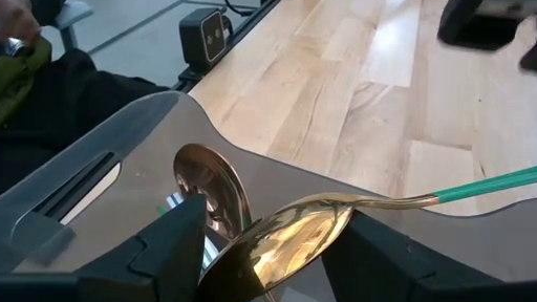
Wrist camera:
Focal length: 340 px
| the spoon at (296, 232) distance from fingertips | 1.9 centimeters |
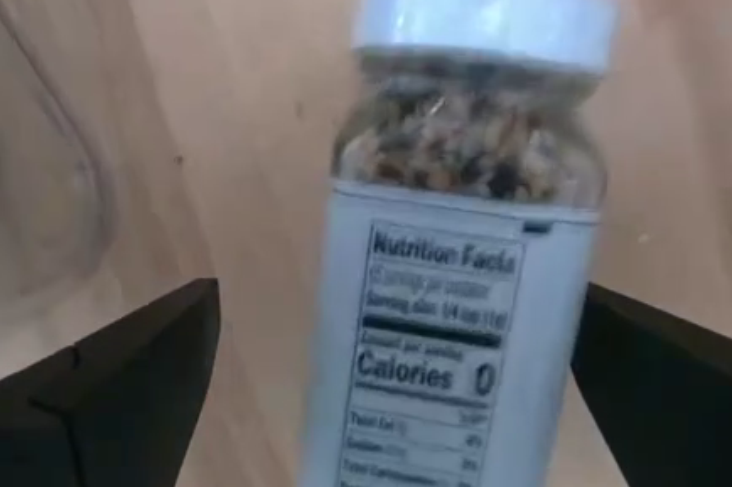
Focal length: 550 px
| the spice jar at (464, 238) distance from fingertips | 3.8 centimeters |
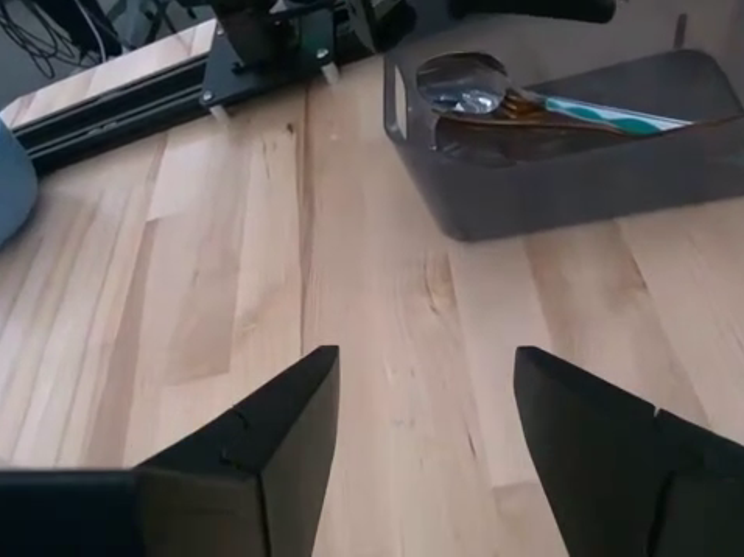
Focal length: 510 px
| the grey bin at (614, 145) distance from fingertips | 17.1 centimeters |
